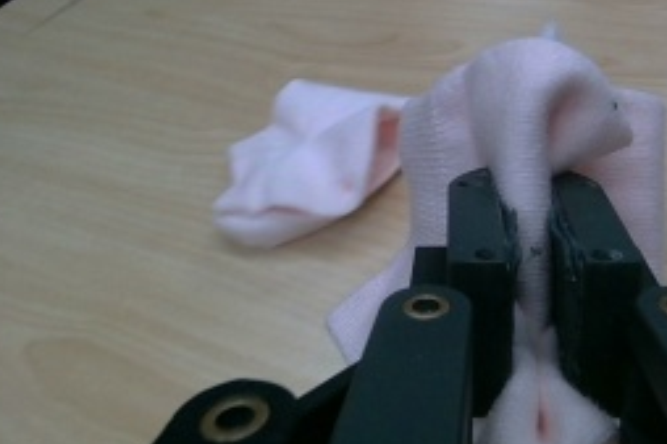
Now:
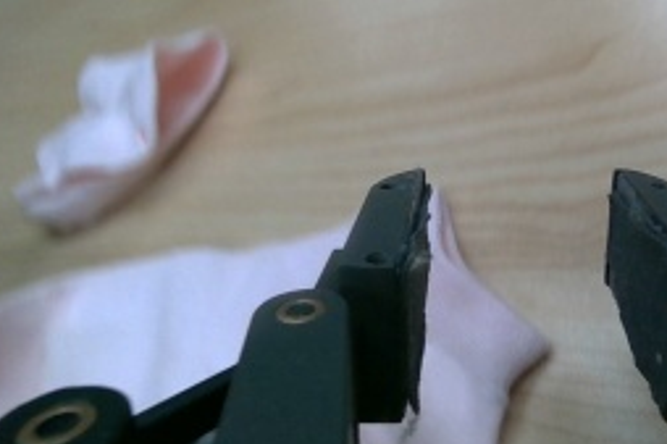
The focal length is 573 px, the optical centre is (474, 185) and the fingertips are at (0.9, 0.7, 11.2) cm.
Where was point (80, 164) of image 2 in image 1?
[288, 198]
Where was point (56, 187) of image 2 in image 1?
[257, 210]
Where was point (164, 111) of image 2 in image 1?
[372, 173]
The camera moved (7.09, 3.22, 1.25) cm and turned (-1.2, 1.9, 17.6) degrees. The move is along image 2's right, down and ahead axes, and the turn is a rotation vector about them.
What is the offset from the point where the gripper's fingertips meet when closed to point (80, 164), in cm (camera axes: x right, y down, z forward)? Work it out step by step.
Same point in image 1: (288, 198)
Lens distortion: small
Corrected for the turn = (288, 198) rotated by (1.2, -1.9, -17.6) degrees = (278, 245)
Parallax in x = 278 - 80 = 198 px
Pixels from centre = 278 - 474 = -196 px
Depth = (focal length · move right - pixels from centre · move ahead) / parallax = (573 · 7.09 - (-196) · 1.25) / 198 = (4062.57 - (-245)) / 198 = 4307.57 / 198 = 21.8 cm
Right of the camera ≈ -15.2 cm
Down from the camera ≈ -0.8 cm
From the fingertips = (right, down, depth) - fingertips = (-15.2, -0.8, 21.8) - (0.9, 0.7, 11.2) = (-16.1, -1.5, 10.6) cm
Between the fingers? no
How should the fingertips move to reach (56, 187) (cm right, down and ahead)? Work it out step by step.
Same point in image 1: (257, 210)
Lens distortion: small
Corrected for the turn = (257, 210) rotated by (1.2, -1.9, -17.6) degrees = (252, 266)
Parallax in x = 252 - 56 = 196 px
Pixels from centre = 252 - 474 = -222 px
Depth = (focal length · move right - pixels from centre · move ahead) / parallax = (573 · 7.09 - (-222) · 1.25) / 196 = (4062.57 - (-277.5)) / 196 = 4340.07 / 196 = 22.1 cm
Right of the camera ≈ -16.3 cm
Down from the camera ≈ 0.1 cm
From the fingertips = (right, down, depth) - fingertips = (-16.3, 0.1, 22.1) - (0.9, 0.7, 11.2) = (-17.2, -0.6, 10.9) cm
Between the fingers? no
